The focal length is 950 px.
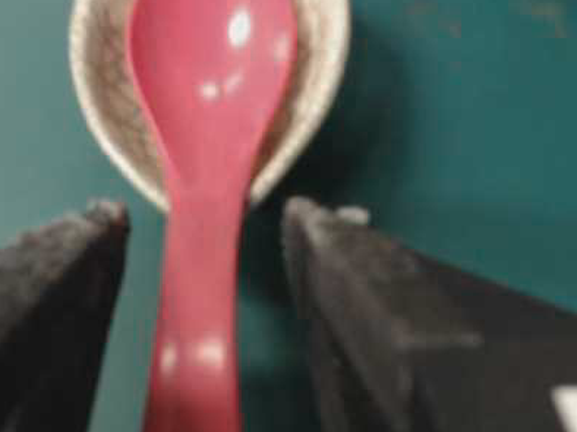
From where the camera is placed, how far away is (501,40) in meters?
0.24

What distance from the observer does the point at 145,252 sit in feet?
0.69

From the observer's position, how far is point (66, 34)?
0.25 meters

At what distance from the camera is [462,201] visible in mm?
214

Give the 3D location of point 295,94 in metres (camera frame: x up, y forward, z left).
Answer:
(0.027, 0.210, -0.001)

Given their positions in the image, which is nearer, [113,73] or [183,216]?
[183,216]

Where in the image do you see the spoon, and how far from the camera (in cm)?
(205, 47), 21.4 cm

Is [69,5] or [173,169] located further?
[69,5]

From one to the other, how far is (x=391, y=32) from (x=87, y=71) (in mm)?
79

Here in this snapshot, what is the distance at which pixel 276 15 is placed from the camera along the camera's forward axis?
214 millimetres

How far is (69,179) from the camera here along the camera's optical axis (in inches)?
8.76

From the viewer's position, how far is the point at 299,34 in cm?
22.1

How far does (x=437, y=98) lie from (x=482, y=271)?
0.05 metres

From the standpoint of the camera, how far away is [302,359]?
19.5cm

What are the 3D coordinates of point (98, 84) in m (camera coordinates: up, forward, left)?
(0.029, 0.210, 0.042)

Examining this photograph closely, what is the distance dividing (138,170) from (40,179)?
4.0 centimetres

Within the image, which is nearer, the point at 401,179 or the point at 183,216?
the point at 183,216
